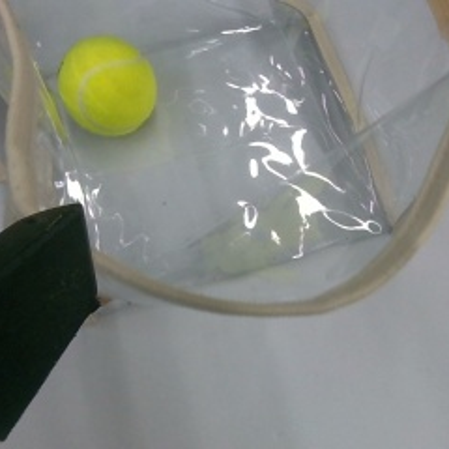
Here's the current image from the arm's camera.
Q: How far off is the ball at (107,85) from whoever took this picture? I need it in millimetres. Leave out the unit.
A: 272
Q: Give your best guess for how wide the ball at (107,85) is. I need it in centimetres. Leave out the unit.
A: 6.5
